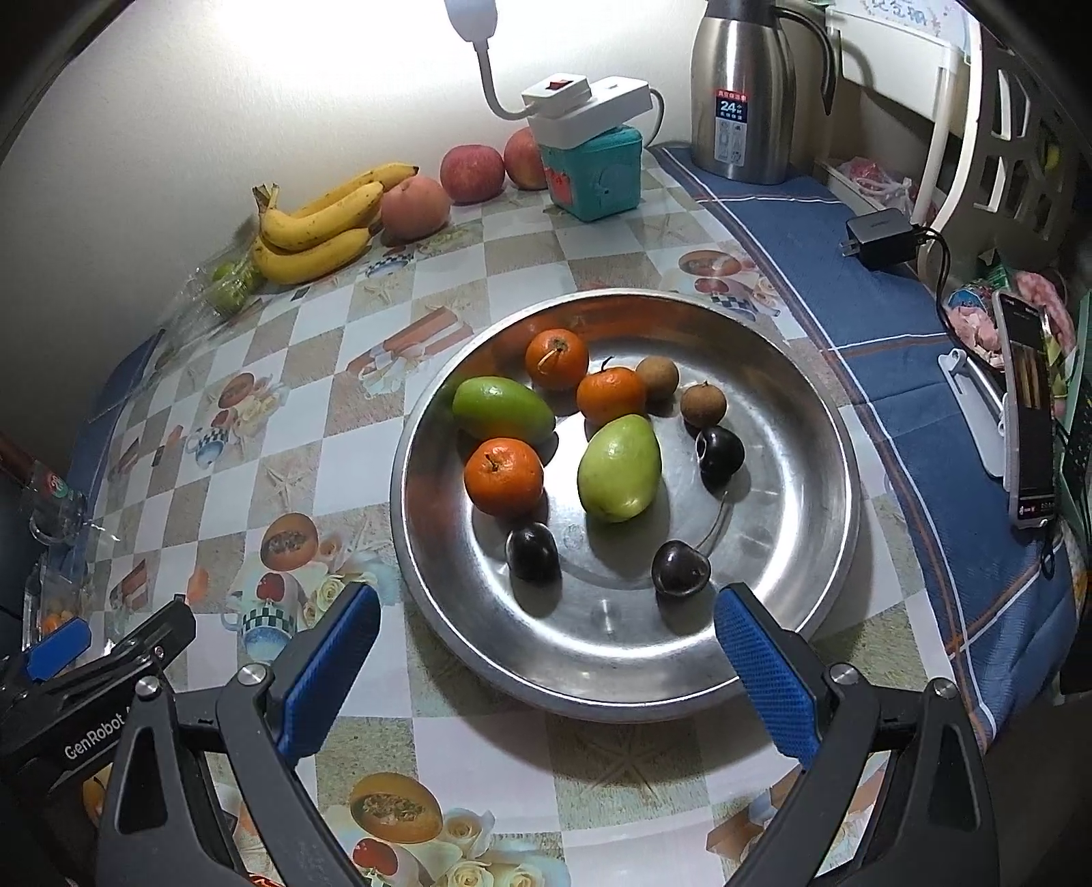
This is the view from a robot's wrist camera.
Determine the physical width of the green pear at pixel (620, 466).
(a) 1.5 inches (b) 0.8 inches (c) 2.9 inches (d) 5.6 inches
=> a
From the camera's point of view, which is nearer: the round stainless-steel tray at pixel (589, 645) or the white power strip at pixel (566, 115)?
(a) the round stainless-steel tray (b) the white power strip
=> a
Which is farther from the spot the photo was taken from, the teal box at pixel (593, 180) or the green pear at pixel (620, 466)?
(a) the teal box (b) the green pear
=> a
